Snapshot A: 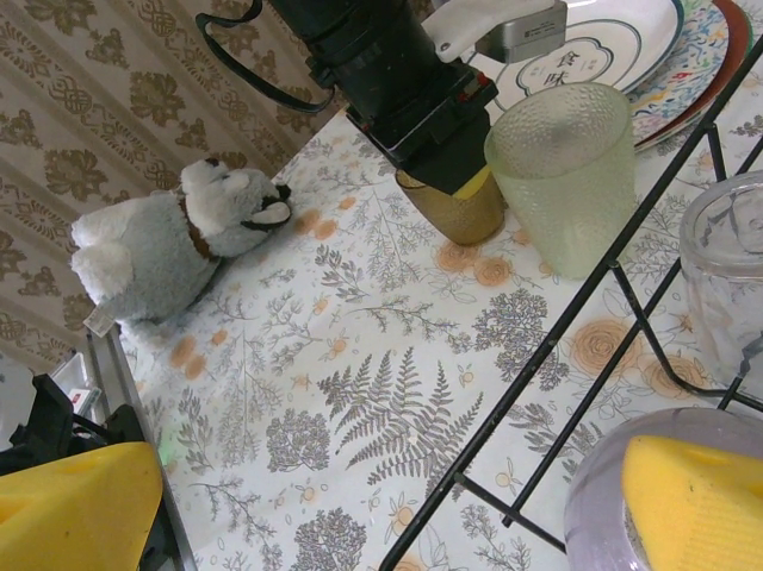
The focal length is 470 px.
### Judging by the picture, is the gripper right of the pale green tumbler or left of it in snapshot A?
left

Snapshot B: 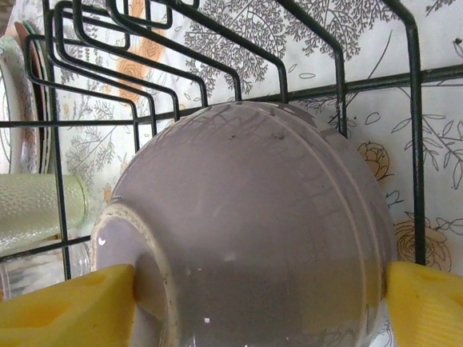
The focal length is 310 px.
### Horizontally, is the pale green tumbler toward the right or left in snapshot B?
left

